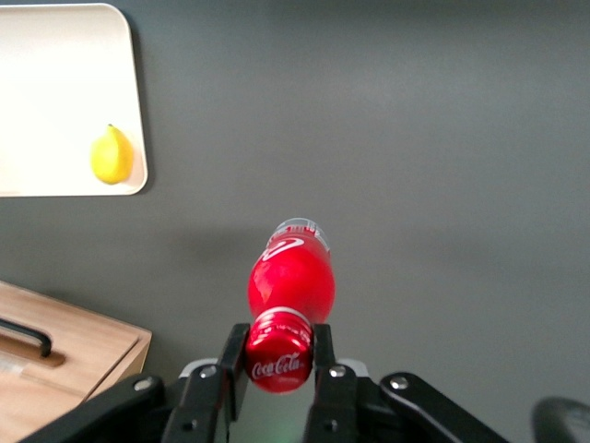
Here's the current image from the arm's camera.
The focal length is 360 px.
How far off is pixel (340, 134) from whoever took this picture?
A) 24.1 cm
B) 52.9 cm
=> B
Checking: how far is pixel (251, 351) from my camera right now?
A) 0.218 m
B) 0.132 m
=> B
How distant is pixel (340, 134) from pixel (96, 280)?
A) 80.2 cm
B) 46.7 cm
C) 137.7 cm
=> B
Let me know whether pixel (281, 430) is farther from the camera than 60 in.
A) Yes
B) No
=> B
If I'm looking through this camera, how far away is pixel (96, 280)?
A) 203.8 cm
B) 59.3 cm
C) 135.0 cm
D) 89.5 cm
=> B
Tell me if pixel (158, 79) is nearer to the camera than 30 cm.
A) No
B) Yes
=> A
